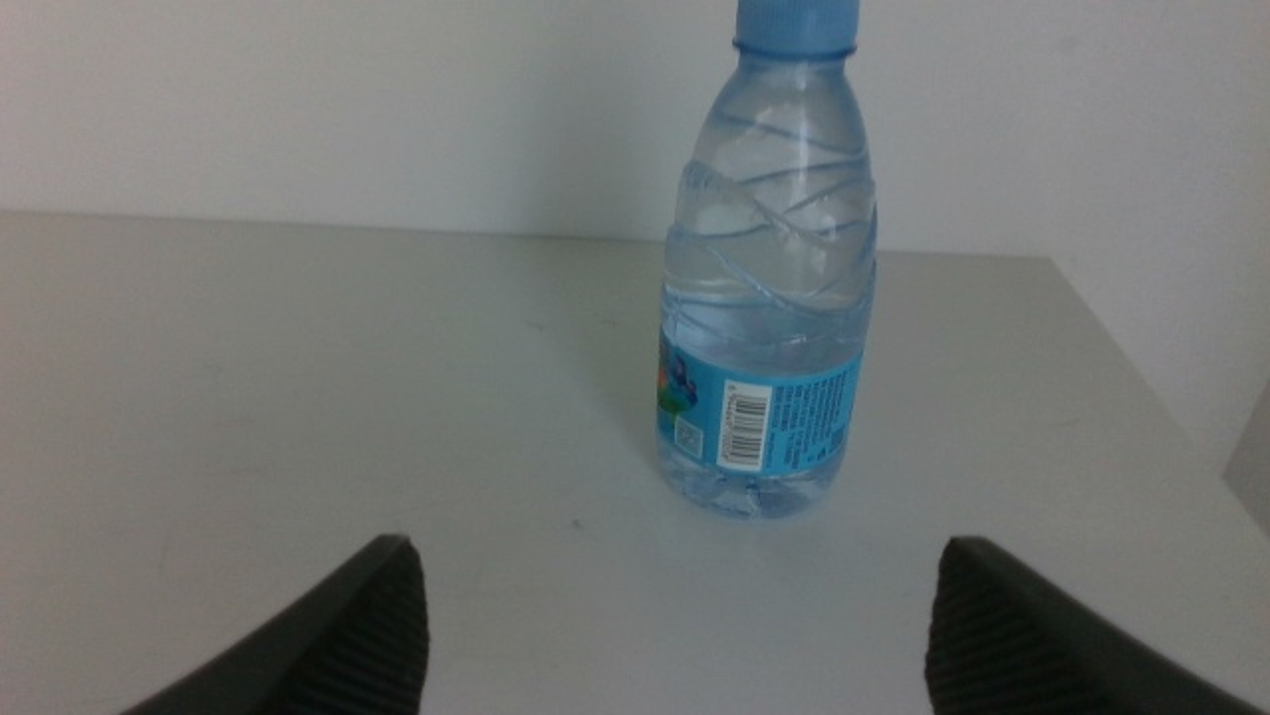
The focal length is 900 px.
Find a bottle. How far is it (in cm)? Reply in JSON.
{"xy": [774, 231], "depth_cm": 24.6}
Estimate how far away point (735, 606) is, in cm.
26.9
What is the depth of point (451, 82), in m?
0.444
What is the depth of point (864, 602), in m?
0.272
